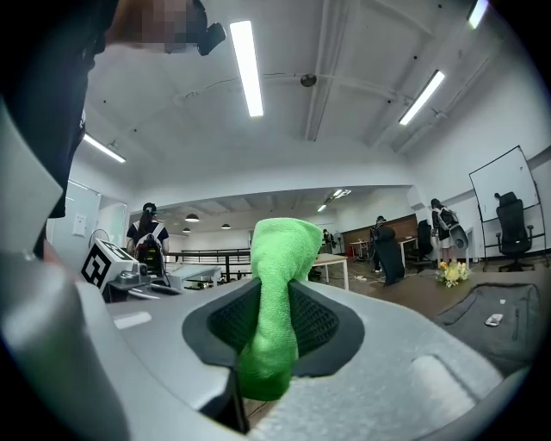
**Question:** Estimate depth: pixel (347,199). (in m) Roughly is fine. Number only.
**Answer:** 5.58

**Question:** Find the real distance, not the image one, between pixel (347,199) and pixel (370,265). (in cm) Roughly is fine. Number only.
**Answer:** 314

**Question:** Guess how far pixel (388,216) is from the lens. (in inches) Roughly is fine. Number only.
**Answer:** 142

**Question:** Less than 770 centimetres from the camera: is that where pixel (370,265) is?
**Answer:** yes

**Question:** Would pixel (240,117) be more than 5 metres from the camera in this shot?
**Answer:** no

